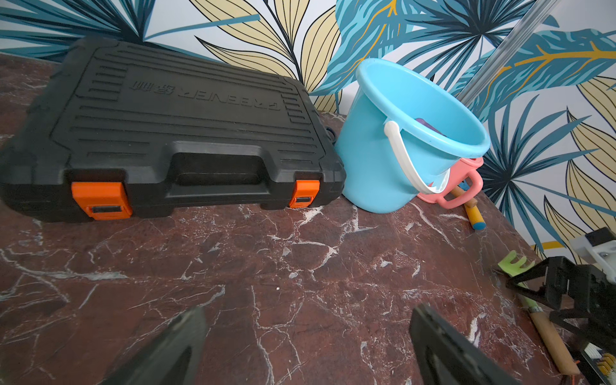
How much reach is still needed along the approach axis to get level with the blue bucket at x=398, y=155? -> 19.2 cm.
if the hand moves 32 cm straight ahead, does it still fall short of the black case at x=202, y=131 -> No.
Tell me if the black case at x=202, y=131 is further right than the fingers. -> No.
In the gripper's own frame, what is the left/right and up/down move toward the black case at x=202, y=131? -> 13.5 cm to the left / 2.7 cm up.
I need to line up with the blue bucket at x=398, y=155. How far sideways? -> 11.2 cm to the right.
